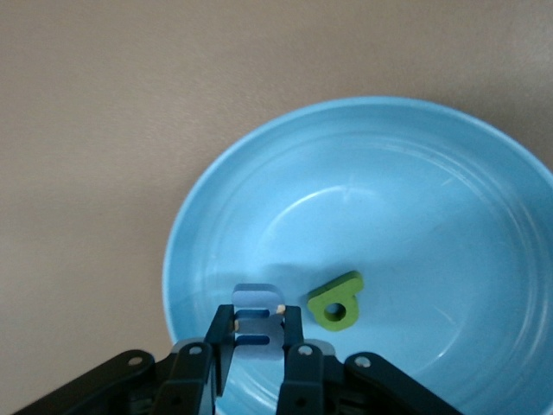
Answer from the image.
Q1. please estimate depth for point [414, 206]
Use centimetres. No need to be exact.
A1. 17

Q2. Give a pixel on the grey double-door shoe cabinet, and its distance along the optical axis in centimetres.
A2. grey double-door shoe cabinet not found

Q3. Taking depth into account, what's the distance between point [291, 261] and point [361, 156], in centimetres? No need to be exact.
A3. 7

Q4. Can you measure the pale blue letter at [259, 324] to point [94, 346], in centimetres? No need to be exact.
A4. 14

